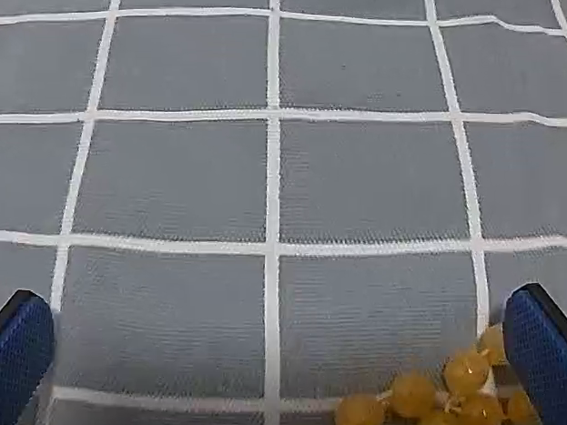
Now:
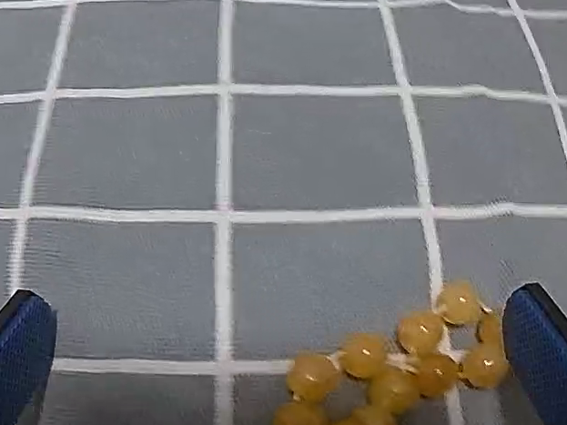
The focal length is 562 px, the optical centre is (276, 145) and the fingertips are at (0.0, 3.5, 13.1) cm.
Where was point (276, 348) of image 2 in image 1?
[323, 385]
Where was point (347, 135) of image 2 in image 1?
[396, 163]
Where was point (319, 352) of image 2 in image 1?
[367, 392]
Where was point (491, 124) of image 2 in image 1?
[540, 152]
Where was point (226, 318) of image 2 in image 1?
[273, 355]
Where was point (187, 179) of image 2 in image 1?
[233, 209]
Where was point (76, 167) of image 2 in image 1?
[118, 193]
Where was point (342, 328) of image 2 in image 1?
[389, 366]
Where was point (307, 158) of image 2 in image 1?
[356, 188]
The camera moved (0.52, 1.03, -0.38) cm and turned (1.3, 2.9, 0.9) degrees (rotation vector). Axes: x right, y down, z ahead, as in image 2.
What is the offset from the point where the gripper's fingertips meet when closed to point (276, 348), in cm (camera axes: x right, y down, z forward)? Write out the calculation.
Match in image 1: (323, 385)
Lens distortion: too large to triangulate
Depth by eye ~ 11.4 cm
Right of the camera ~ 0.0 cm
Down from the camera ~ 4.3 cm
Offset = (right, down, depth) - fingertips = (0.0, 4.3, 11.4) - (0.0, 3.5, 13.1) = (0.0, 0.8, -1.7) cm
Between the fingers? yes
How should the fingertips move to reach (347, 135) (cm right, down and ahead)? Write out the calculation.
Match in image 1: (396, 163)
Lens distortion: small
Corrected for the turn = (396, 163) rotated by (-1.3, -2.9, -0.9) degrees = (367, 174)
Disparity in y = 174 - 135 = 39 px
Pixels from centre = 174 - 145 = 29 px
Depth = (focal length * move down - pixels from centre * move ahead) / disparity = (562 * 1.03 - 29 * (-0.38)) / 39 = (578.86 - (-11.02)) / 39 = 589.88 / 39 = 15.1 cm
Right of the camera = (x - centre x) * depth / focal length = (347 - 276) * 15.1 / 562 = 1.9 cm
Down from the camera = (y - centre y) * depth / focal length = (135 - 145) * 15.1 / 562 = -0.3 cm
Offset = (right, down, depth) - fingertips = (1.9, -0.3, 15.1) - (0.0, 3.5, 13.1) = (1.9, -3.8, 2.0) cm
Between the fingers? no
